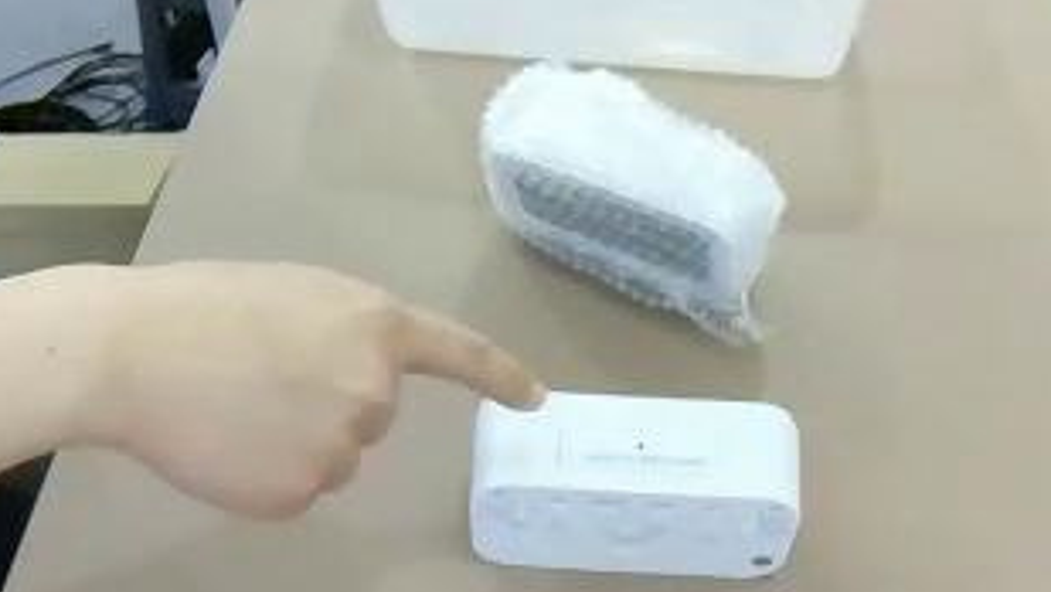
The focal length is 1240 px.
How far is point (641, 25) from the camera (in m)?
0.704
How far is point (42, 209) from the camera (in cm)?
170.9
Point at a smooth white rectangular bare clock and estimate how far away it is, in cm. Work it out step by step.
Pixel: (634, 484)
Opposite edges: (470, 475), (796, 493)
Size in pixels = sqrt((796 - 470)^2 + (493 - 475)^2) = 326 px
Physical size ≈ 13.1 cm
Depth = focal length * physical size / size in pixels = 1240 * 13.1 / 326 = 49.8 cm
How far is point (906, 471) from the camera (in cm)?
55.2
